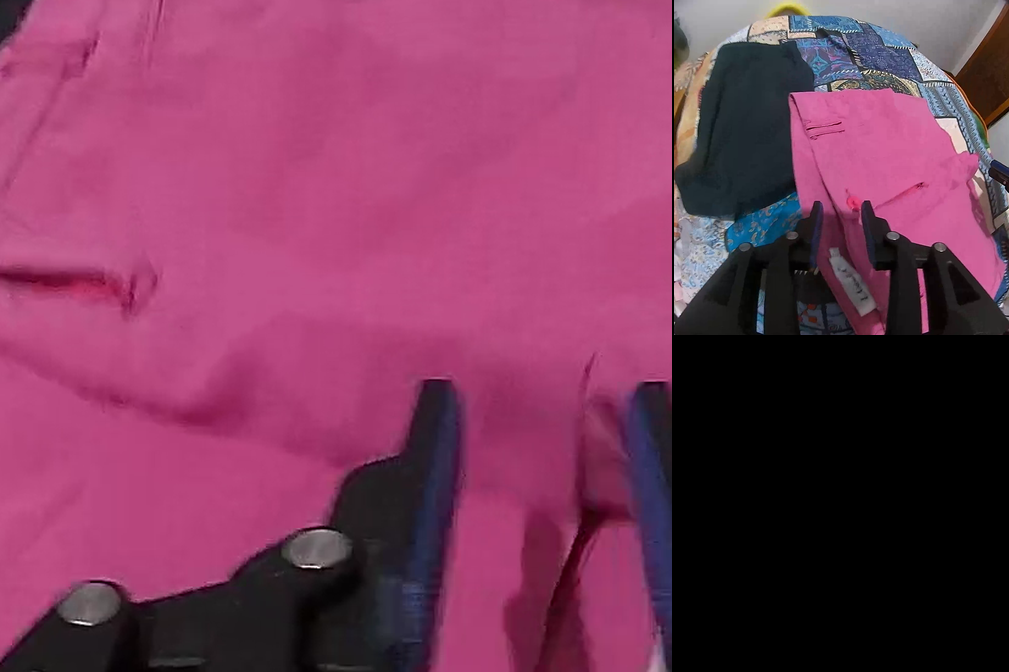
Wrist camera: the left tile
Find how much deeper the pink pants near (264, 196) is than the spot at pixel (122, 558) in this image.
0.065 m
depth from camera for the spot at pixel (229, 85)
0.288 m
How far apart, point to point, are the spot at pixel (309, 334) and the pink pants near (264, 196)?
0.086 m
So how far away from us is the spot at pixel (309, 334) in this picture?
0.189 m
How far is the spot at pixel (660, 101) from where the picture was taken?
0.240 m
